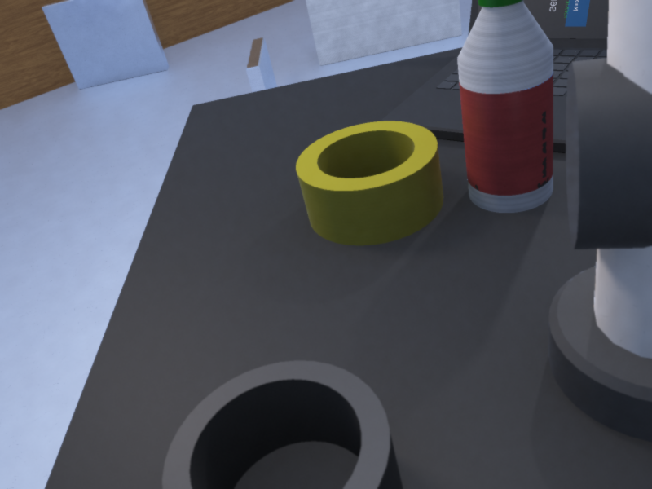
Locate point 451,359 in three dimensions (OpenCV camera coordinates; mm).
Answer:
(72, 65, 348)

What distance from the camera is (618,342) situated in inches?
11.25

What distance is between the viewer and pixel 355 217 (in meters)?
0.441

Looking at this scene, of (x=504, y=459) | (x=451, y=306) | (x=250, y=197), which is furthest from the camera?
(x=250, y=197)

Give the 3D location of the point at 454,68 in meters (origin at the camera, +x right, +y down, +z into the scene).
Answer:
(0.141, -0.192, 0.670)

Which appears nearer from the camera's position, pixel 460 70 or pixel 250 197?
pixel 460 70

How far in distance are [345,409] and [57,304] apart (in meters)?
1.536

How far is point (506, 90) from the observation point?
39.8cm

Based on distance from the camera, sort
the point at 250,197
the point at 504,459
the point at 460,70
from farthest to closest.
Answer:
the point at 250,197
the point at 460,70
the point at 504,459

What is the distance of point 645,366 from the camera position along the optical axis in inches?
10.79

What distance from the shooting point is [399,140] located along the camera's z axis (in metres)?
0.493

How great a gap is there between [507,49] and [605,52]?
0.295 metres

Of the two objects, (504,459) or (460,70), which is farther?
(460,70)

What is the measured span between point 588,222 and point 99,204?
204.2cm

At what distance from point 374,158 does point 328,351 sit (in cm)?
20.2

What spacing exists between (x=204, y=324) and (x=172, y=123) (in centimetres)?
229.3

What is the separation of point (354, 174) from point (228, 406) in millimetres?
277

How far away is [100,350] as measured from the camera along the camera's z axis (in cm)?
41.8

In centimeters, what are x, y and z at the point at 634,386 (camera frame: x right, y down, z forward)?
(13.5, 6.2, 26.8)

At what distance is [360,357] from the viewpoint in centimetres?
36.3

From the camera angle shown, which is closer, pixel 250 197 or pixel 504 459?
pixel 504 459

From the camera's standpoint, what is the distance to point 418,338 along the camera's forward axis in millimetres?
366

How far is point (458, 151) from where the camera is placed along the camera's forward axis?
0.542 meters
